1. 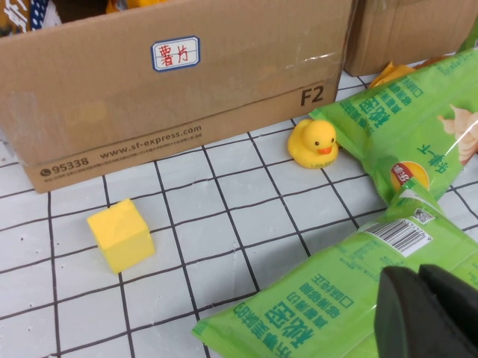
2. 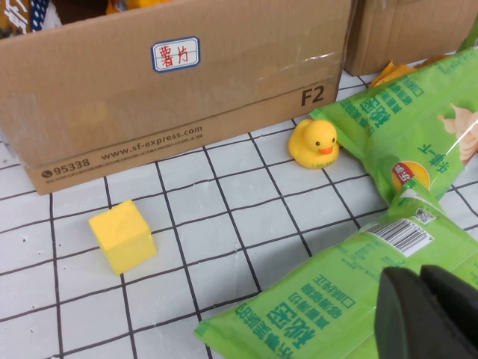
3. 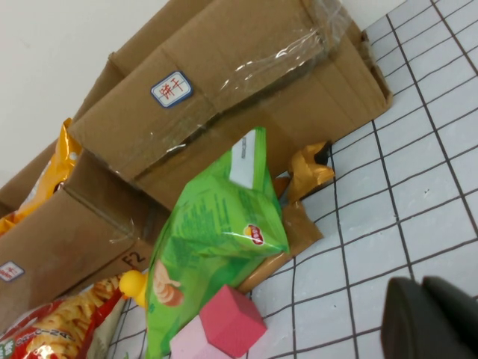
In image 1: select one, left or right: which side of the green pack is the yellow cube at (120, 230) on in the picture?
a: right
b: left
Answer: b
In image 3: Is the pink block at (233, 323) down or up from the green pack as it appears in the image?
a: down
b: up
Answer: a
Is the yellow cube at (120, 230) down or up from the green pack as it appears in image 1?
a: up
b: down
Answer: b
